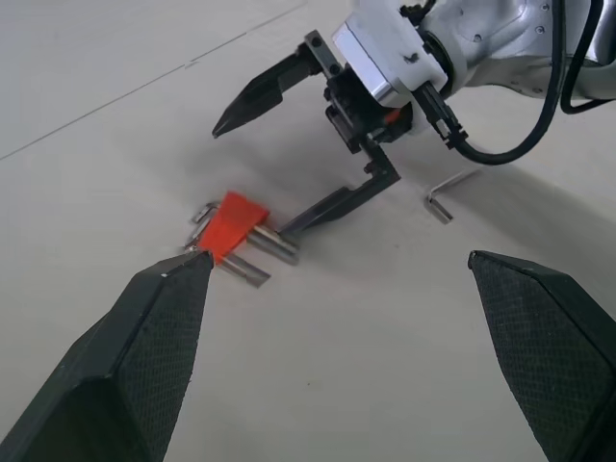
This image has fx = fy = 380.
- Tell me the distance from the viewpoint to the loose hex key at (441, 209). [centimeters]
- about 28.0 centimetres
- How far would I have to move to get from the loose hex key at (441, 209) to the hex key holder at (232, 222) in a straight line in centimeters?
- about 15.2 centimetres
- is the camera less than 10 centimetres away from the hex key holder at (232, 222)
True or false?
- false
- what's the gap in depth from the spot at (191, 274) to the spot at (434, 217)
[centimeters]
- about 18.7 centimetres
